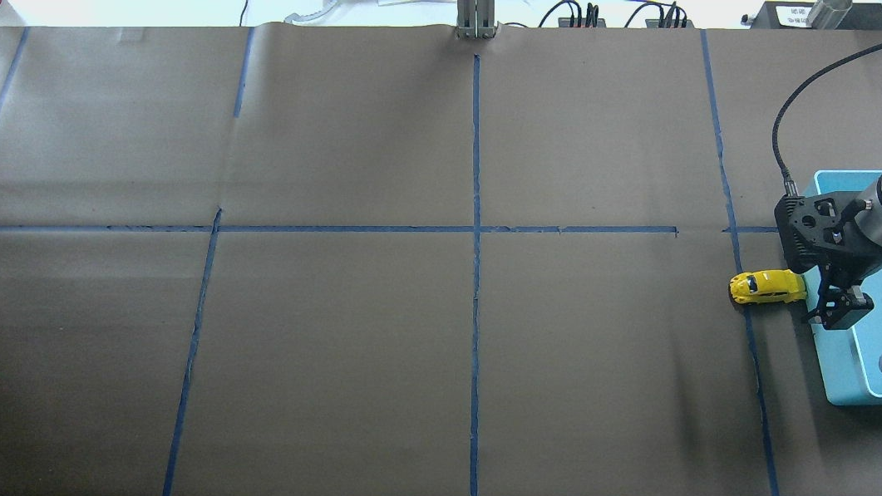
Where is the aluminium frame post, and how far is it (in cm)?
(475, 19), 99.3 cm
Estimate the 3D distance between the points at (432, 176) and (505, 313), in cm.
25.9
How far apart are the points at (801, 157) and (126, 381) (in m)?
1.081
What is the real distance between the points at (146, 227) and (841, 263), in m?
0.951
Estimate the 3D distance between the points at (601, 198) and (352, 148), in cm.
41.0
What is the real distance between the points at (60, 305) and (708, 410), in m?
0.941
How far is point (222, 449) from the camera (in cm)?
77.9
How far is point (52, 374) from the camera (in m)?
0.813
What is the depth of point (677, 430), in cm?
79.2
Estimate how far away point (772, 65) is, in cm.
101.8
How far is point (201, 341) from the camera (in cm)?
82.7
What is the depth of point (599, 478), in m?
0.768
